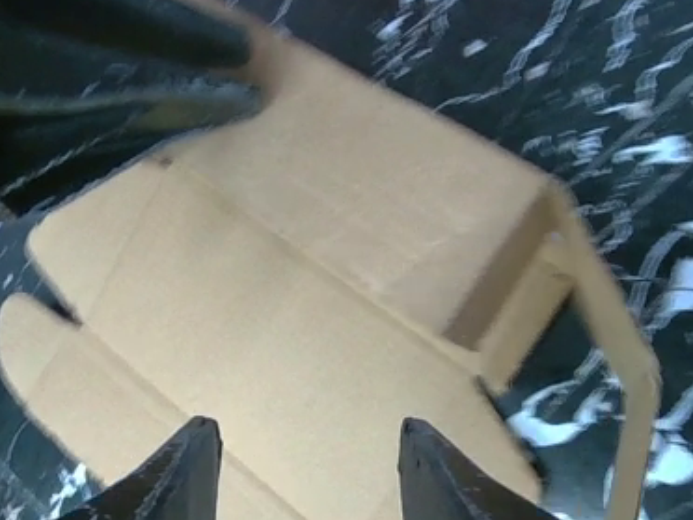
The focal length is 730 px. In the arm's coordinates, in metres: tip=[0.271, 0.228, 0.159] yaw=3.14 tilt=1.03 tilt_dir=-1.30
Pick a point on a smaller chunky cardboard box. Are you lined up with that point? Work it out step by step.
Smaller chunky cardboard box: at (360, 239)
Going straight down, the gripper lands at: (468, 428)
Offset right in the picture ≈ -0.008 m
Offset up in the picture ≈ 0.054 m
Picture right, in the arm's axes = (cos(yaw), sin(yaw)) = (cos(3.14), sin(3.14)) = (-1.000, 0.002)
Picture up, in the arm's axes = (-sin(yaw), cos(yaw)) = (-0.002, -1.000)
Move = offset right * picture right + offset up * picture up = -0.008 * (-1.000, 0.002) + 0.054 * (-0.002, -1.000) = (0.008, -0.054) m
Target = tip + move = (0.271, 0.228) + (0.008, -0.054) = (0.279, 0.174) m
Distance to move = sqrt(0.008^2 + (-0.054)^2) = 0.055 m
Lined up (within 0.02 m)? 0.055 >= 0.02, so no
